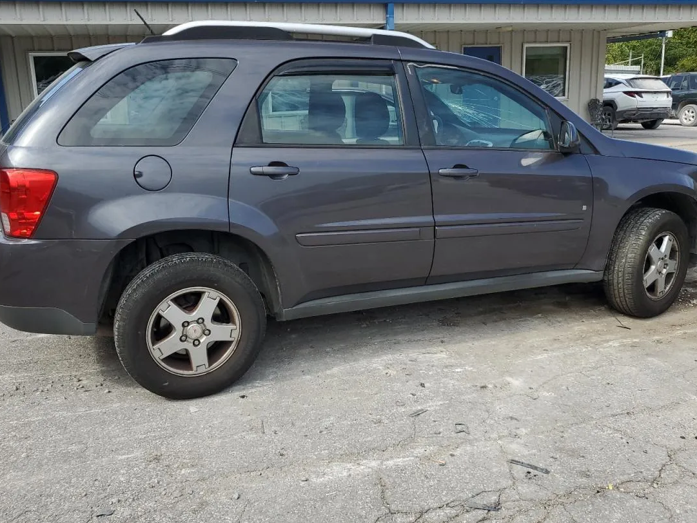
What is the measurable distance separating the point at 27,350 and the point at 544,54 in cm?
1370

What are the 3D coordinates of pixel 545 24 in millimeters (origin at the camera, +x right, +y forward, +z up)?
(4008, 12981, 4810)

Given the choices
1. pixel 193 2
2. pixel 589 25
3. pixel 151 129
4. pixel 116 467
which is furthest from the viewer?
pixel 589 25

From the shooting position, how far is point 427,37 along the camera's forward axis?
1417 cm

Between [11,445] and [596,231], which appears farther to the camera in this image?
[596,231]

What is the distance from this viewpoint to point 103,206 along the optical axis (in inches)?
119

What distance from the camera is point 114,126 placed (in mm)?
3127

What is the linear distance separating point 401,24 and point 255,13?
9.06 feet

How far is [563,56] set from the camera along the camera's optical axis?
48.9 feet

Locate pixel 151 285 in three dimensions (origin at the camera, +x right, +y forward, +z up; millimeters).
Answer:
(-956, 3097, -115)

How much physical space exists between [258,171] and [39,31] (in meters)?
10.1

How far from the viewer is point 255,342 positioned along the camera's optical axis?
335 centimetres

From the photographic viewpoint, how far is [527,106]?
4059 mm

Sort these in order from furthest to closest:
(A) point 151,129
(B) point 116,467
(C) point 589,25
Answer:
(C) point 589,25
(A) point 151,129
(B) point 116,467

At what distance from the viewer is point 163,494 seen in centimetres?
253

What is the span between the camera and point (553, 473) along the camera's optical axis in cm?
264

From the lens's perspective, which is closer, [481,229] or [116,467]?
[116,467]

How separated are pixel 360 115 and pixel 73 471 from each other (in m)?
2.29

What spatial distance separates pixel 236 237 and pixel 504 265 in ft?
5.45

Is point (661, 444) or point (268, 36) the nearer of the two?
point (661, 444)

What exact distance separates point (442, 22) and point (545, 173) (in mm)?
8965

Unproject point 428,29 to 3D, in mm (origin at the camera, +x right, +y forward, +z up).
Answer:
(1690, 13489, 4897)

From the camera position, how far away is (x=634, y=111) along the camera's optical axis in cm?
1942
